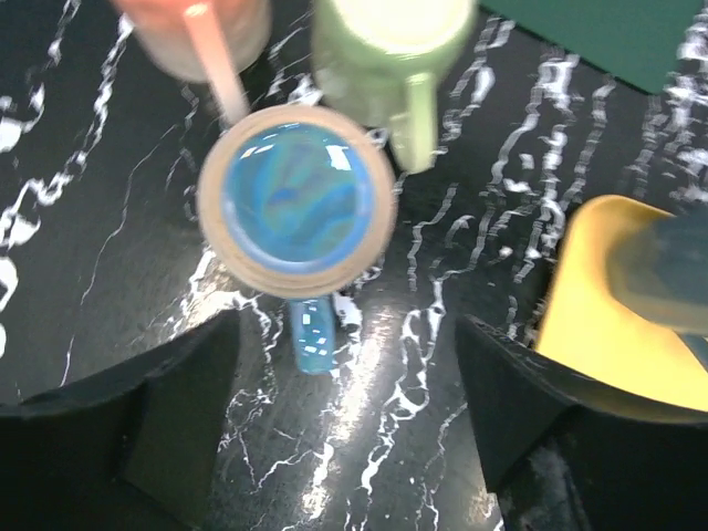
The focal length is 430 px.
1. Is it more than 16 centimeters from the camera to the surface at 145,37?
Yes.
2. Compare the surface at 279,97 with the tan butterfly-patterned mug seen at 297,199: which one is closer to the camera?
The tan butterfly-patterned mug seen at 297,199.
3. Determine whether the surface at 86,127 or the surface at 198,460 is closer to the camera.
The surface at 198,460.
